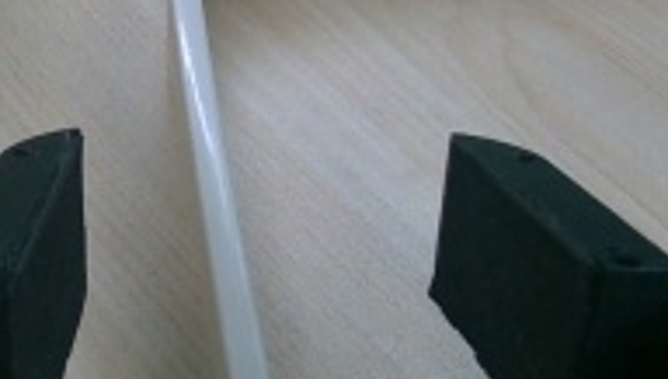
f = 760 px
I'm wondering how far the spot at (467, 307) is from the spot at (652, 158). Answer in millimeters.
About 103 mm.
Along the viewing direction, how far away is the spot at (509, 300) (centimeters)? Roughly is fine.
About 9 cm.
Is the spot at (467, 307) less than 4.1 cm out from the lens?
No.
